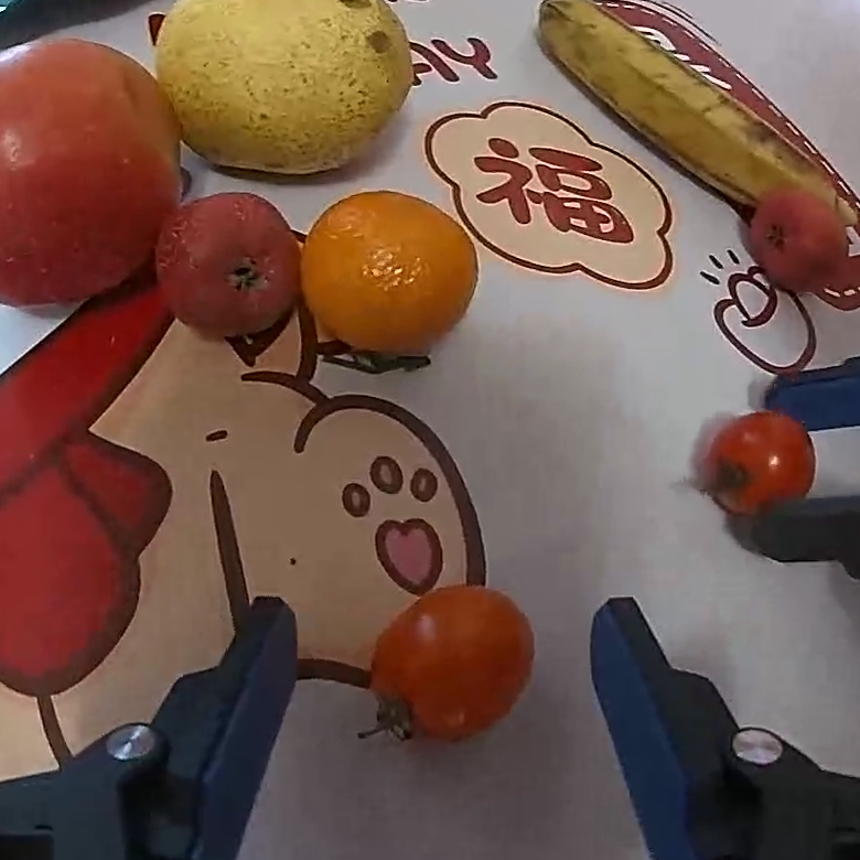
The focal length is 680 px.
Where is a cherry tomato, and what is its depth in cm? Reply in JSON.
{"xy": [454, 662], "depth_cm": 10.9}
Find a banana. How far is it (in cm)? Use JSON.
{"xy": [681, 103], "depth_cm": 20.0}
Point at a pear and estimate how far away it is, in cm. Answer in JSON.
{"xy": [277, 71], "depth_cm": 14.1}
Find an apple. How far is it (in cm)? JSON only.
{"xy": [50, 171], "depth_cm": 11.1}
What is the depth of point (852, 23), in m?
0.407
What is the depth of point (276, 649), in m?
0.106
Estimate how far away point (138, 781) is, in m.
0.068
